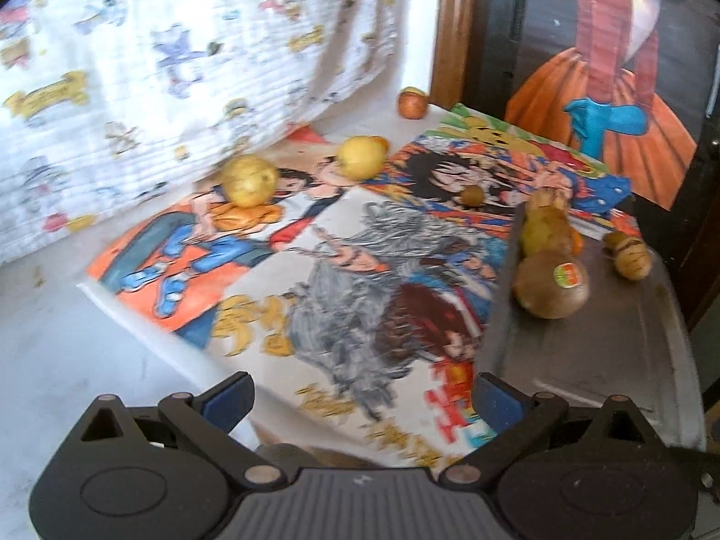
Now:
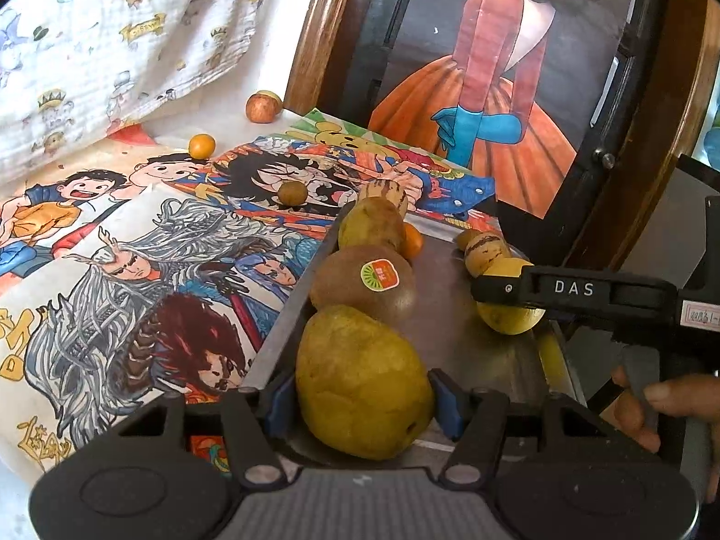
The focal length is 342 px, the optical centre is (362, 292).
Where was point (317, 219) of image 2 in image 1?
[496, 219]
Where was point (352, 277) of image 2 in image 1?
[548, 276]
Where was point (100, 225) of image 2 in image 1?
[313, 223]
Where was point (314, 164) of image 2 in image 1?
[477, 163]
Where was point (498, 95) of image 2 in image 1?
[622, 87]
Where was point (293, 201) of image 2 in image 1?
[474, 202]
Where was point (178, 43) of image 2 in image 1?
[335, 50]
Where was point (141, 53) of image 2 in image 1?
[307, 62]
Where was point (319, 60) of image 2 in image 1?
[458, 57]
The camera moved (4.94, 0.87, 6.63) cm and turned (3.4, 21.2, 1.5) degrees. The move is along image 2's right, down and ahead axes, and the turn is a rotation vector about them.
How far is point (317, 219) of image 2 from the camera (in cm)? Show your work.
Match in image 1: (496, 219)
Lens distortion: too large to triangulate
Estimated depth: about 31.2 cm
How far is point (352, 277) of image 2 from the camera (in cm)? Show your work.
Match in image 1: (548, 276)
Lens distortion: too large to triangulate
Estimated depth: about 17.9 cm
